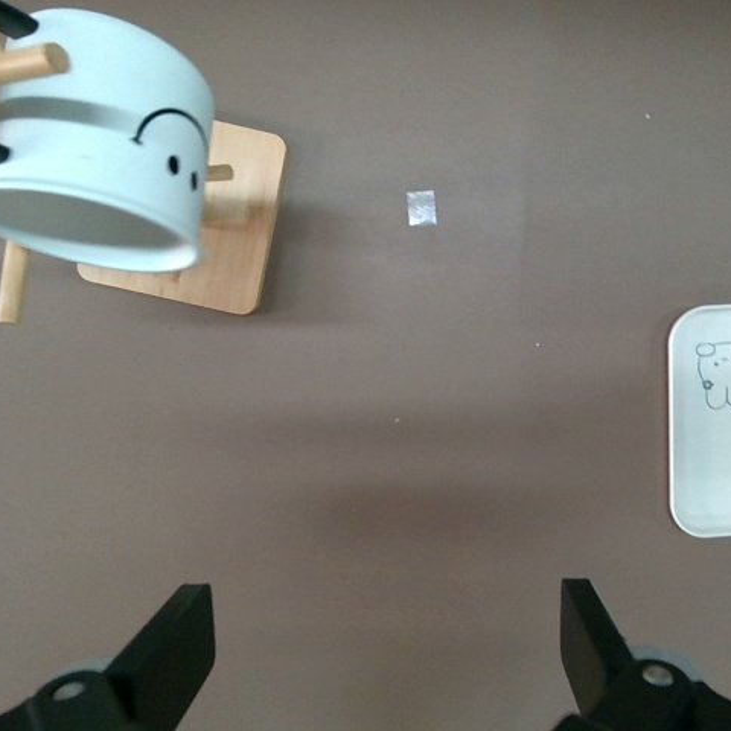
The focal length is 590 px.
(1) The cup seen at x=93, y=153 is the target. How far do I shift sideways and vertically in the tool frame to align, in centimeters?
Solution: left 11.8 cm, then up 14.0 cm
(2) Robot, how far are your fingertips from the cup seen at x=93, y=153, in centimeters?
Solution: 19.7 cm
